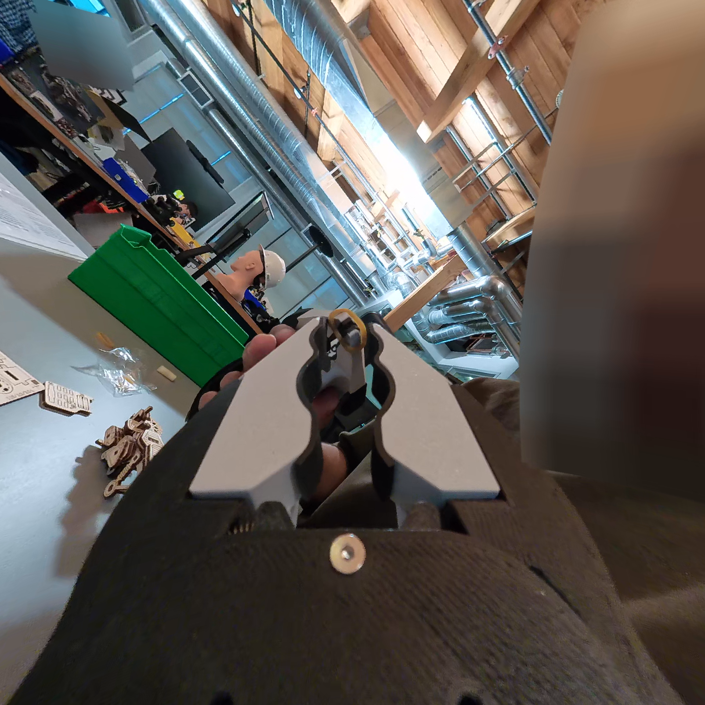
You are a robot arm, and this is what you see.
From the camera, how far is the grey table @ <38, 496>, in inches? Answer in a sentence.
The grey table @ <38, 496> appears at a camera distance of 6.8 inches.
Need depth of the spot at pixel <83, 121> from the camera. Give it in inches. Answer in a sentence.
The picture puts the spot at pixel <83, 121> at a depth of 71.8 inches.
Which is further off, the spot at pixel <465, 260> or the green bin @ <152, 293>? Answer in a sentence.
Depth comparison of the spot at pixel <465, 260> and the green bin @ <152, 293>: the farther is the spot at pixel <465, 260>.
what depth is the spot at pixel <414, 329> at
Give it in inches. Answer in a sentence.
From the viewpoint of this photo, the spot at pixel <414, 329> is 180.9 inches away.
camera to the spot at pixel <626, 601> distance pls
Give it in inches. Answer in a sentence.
Seen from the camera, the spot at pixel <626, 601> lies at a depth of 6.5 inches.
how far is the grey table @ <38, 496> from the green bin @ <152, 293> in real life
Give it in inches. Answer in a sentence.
The segment joining the green bin @ <152, 293> and the grey table @ <38, 496> has a length of 13.2 inches.
